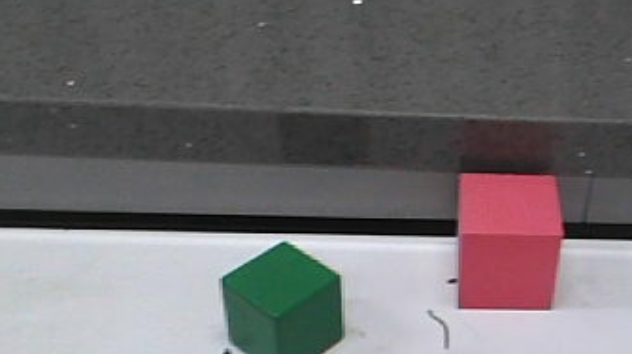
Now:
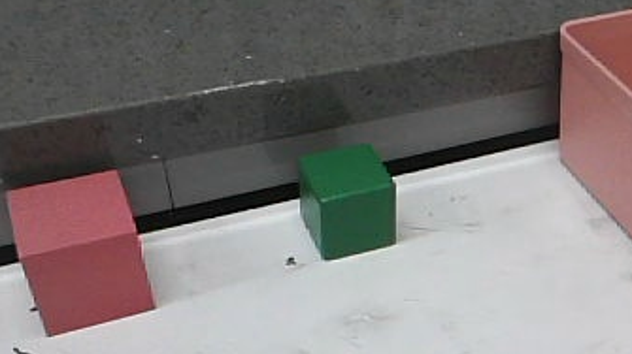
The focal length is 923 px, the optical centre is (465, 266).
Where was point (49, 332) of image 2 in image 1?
[460, 305]
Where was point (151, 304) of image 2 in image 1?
[549, 304]
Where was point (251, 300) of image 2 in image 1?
out of view
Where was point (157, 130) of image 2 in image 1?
[598, 149]
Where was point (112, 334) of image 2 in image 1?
[511, 321]
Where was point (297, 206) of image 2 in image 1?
out of view
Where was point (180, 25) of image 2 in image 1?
out of view
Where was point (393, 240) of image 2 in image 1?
out of view
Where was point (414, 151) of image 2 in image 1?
out of view
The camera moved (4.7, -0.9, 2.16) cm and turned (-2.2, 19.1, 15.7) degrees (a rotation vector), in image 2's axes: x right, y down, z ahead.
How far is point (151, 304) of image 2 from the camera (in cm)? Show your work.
Same point in image 1: (549, 304)
Lens distortion: small
Corrected for the turn = (549, 304) rotated by (2.2, -19.1, -15.7) degrees = (243, 287)
Disparity in x = 243 − 151 = 92 px
Pixels from centre = 243 − 465 = -222 px
Depth = (focal length × move right − pixels from centre × move ahead) / disparity = (923 × 4.7 − (-222) × 2.16) / 92 = (4338.1 − (-479.52)) / 92 = 4817.62 / 92 = 52.4 cm
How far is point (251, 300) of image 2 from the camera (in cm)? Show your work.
Same point in image 1: out of view, so can't triangulate
Depth ≈ 54.4 cm
